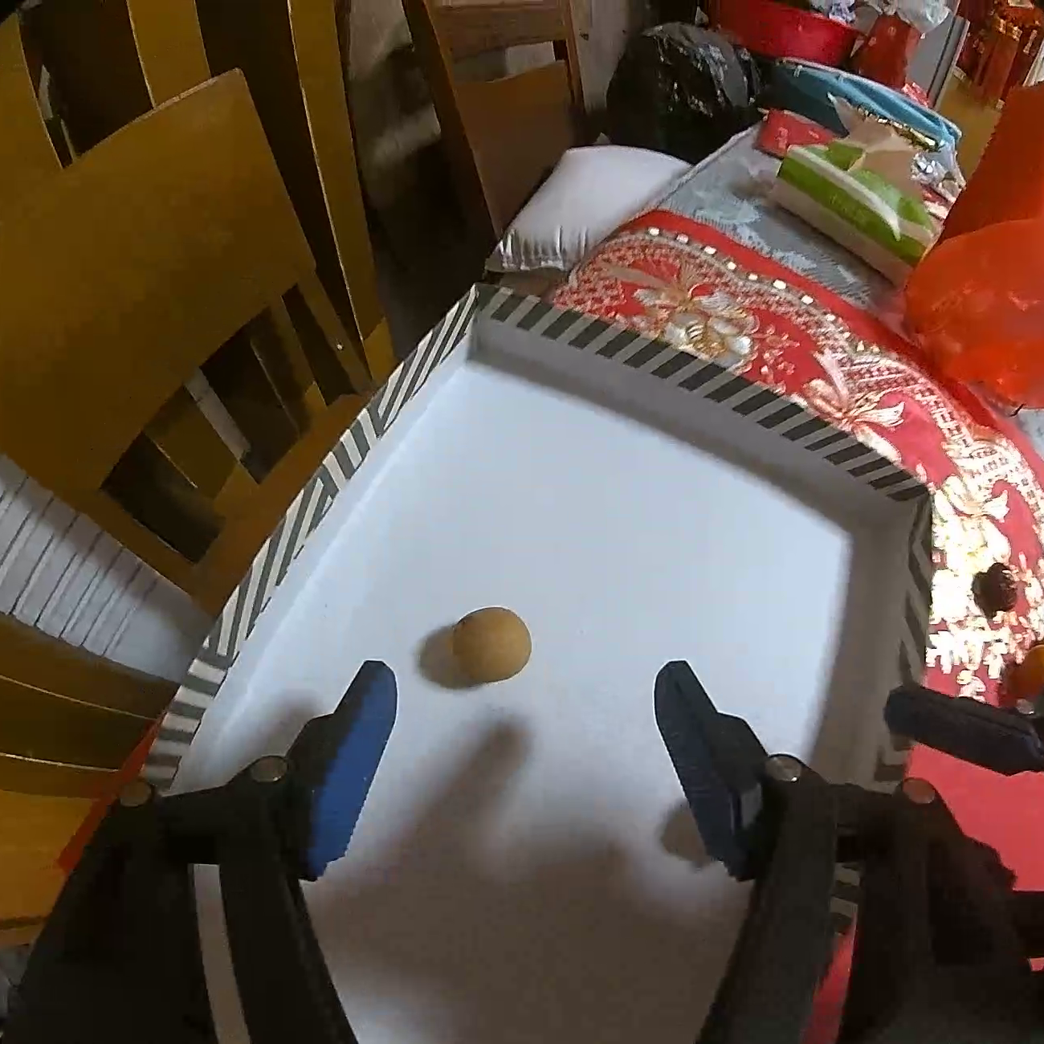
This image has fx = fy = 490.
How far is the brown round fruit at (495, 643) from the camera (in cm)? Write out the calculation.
Physical size: about 2.5 cm
Endpoints: (452, 650), (530, 638)
Size in pixels = sqrt((530 - 452)^2 + (650 - 638)^2) = 79 px
Depth = focal length * physical size / size in pixels = 490 * 2.5 / 79 = 15.5 cm
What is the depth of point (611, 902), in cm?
13.1
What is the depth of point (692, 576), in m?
0.182
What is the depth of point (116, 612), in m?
0.483
